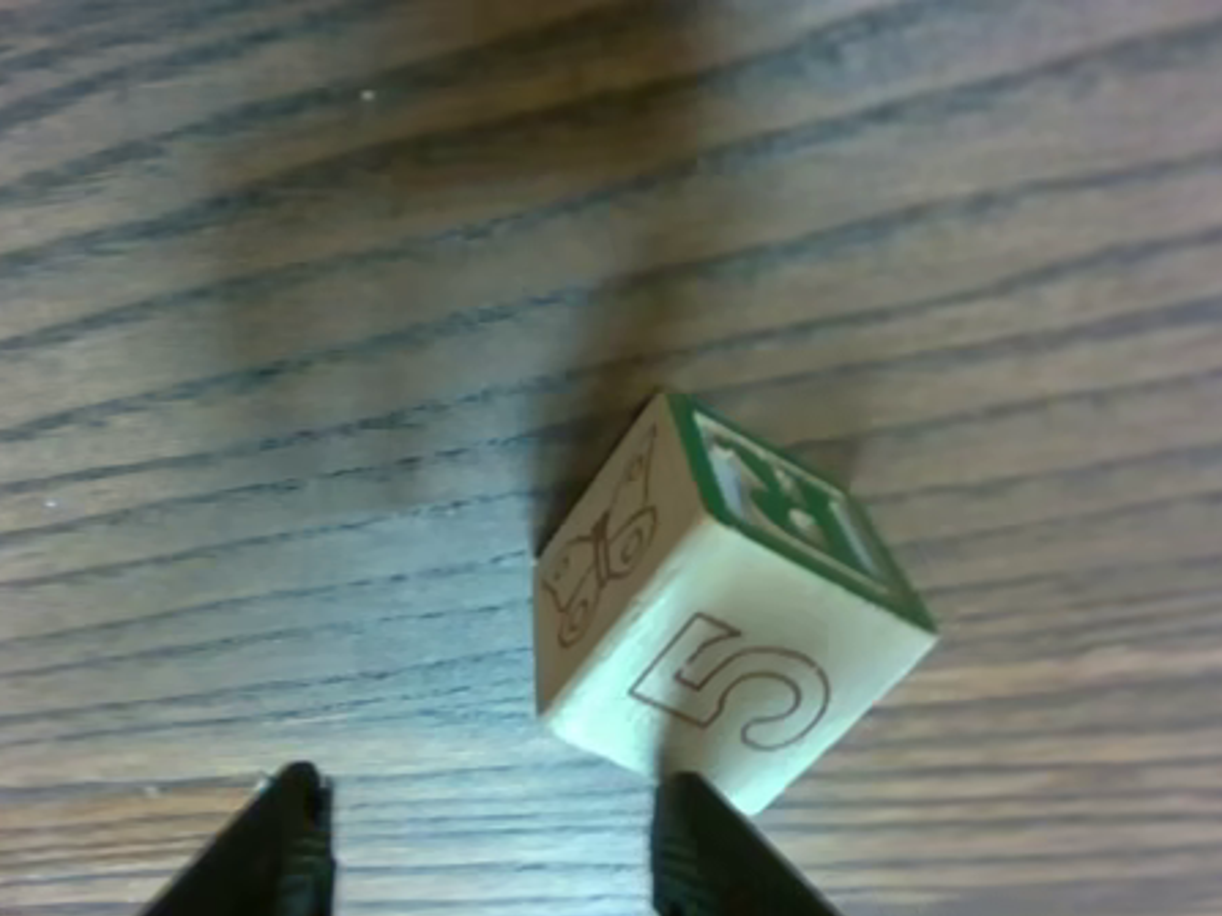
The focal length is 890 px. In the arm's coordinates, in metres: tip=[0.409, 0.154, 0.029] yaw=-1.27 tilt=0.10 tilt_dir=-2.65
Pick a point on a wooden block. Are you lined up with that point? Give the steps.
Wooden block: at (731, 616)
Spot straight below the gripper: (510, 618)
Gap right in the image: about 0.020 m
Gap up in the image: about 0.025 m
Image right, in the arm's axes = (cos(yaw), sin(yaw)) = (cos(-1.27), sin(-1.27)) = (0.296, -0.955)
Image up, in the arm's axes = (-sin(yaw), cos(yaw)) = (0.955, 0.296)
Move = gap right * image right + gap up * image up = 0.020 * (0.296, -0.955) + 0.025 * (0.955, 0.296) = (0.030, -0.012) m
New position = tip + move = (0.409, 0.154) + (0.030, -0.012) = (0.439, 0.142) m
Length of the move = sqrt(0.030^2 + (-0.012)^2) = 0.032 m
Lined up (within 0.02 m)? 0.032 >= 0.02, so no
